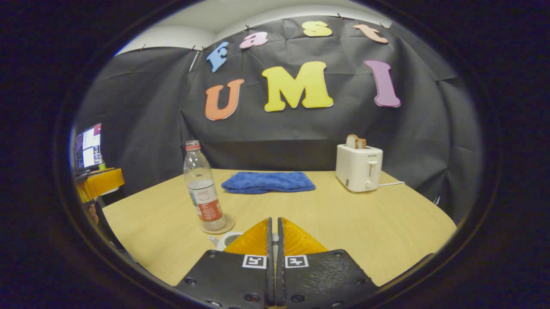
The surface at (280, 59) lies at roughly 62.1 cm from the camera.
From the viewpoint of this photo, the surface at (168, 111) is 71.4 cm away.
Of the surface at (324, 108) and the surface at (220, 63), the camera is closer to the surface at (324, 108).
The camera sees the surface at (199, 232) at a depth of 23.8 cm.
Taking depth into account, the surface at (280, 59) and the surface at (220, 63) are 52.2 cm apart.
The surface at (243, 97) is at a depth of 72.4 cm.
